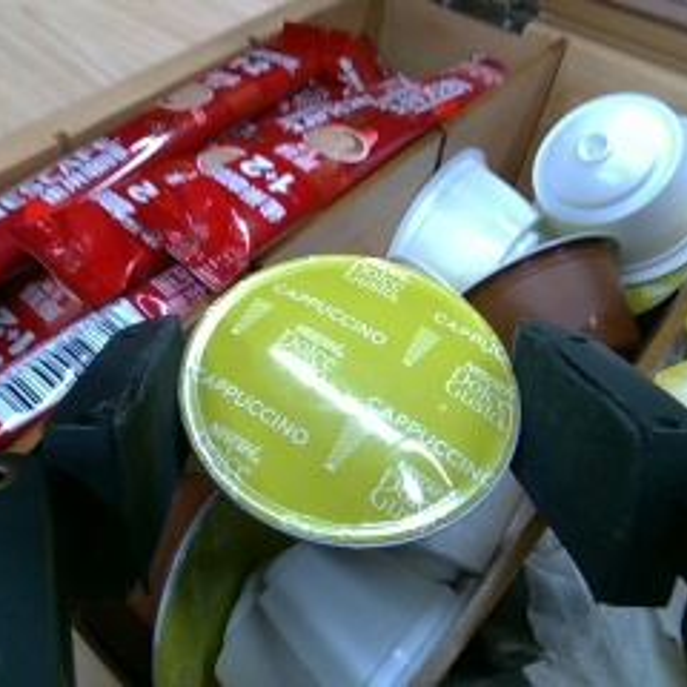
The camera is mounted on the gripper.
**Question:** Looking at the picture, would you say the lid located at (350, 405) is left or right of the small cup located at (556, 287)?
**Answer:** left

**Question:** depth relative to the camera, the lid vs the small cup: farther or closer?
**Answer:** closer

**Question:** On the screen, to get to the small cup, which vertical direction does the lid need to take?
**Answer:** up

**Question:** I'm curious, is the lid wider than 110mm?
**Answer:** no

